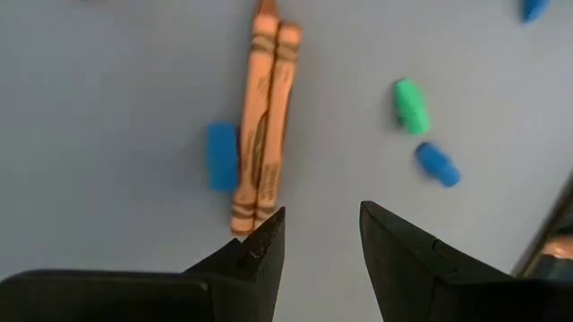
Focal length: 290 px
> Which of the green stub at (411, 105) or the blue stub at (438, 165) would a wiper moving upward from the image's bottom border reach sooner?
the blue stub
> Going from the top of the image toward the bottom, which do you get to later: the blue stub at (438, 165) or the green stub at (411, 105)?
the blue stub
